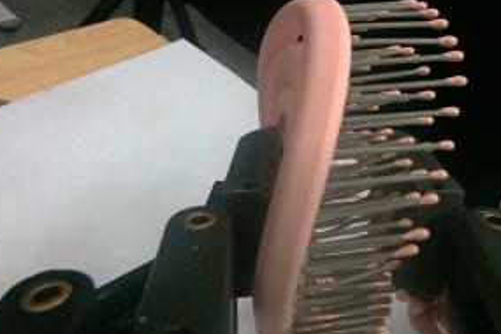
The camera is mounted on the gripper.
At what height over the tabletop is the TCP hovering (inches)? The tips are 8.6in up.
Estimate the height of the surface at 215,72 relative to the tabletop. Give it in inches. It's 0.0in up.
